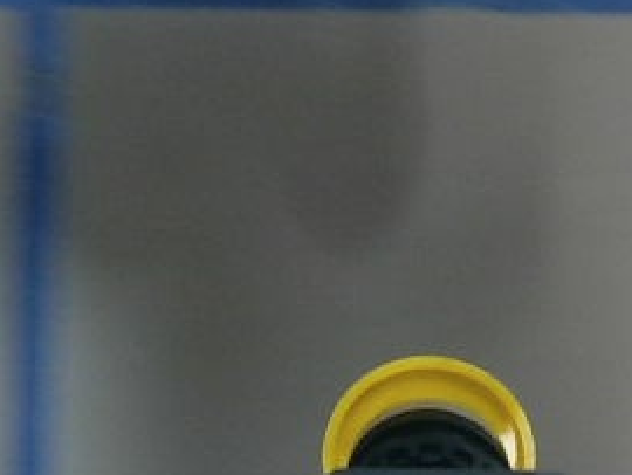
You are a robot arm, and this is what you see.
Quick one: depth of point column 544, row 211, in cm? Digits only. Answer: 36.2
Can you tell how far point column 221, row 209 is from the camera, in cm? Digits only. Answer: 32.9
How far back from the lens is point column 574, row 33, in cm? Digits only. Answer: 35.0
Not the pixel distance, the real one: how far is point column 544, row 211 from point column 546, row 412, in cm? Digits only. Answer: 7.2
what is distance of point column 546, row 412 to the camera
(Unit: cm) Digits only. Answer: 37.8
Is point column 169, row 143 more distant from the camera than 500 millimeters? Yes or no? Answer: No
